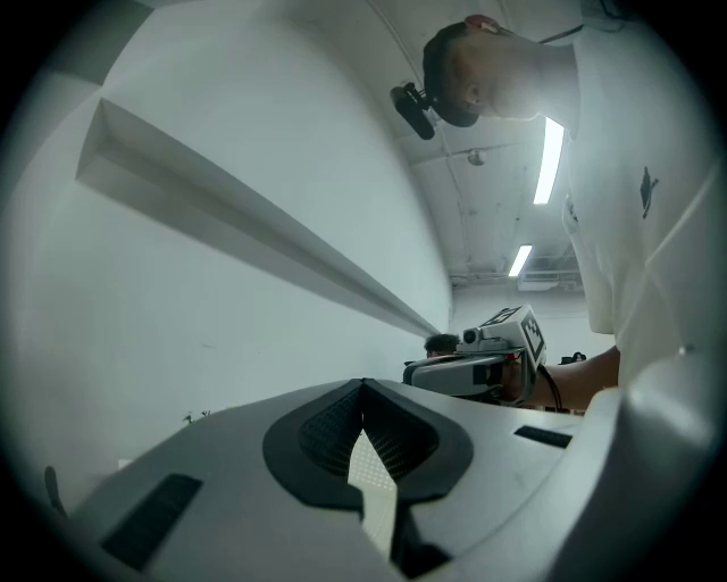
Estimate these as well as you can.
measured depth of point (487,157) (inches) = 60.6
point (302,380) depth from viewpoint (inches) = 27.0
range to point (216,267) (inches) = 17.2
